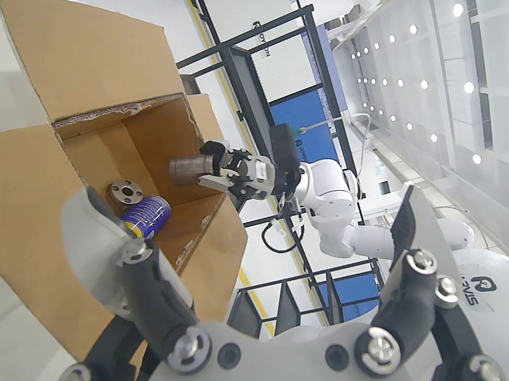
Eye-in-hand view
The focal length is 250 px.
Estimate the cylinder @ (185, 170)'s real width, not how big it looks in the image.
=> ~4.3 cm
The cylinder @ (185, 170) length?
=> ~7.0 cm
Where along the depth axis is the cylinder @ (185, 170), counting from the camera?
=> ~40.0 cm
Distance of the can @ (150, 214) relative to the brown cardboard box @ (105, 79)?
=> ~24.1 cm
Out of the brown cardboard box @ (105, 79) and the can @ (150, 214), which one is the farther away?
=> The can
